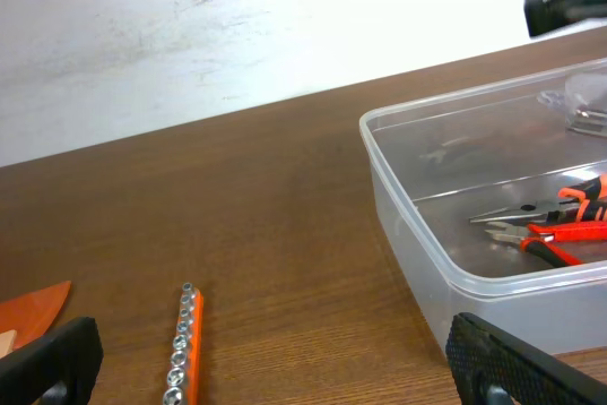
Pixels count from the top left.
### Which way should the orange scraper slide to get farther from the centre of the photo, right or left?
left

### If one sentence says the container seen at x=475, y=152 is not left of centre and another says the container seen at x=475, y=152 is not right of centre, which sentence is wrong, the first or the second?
the second

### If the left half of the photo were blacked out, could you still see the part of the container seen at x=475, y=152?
yes

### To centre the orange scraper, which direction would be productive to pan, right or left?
left

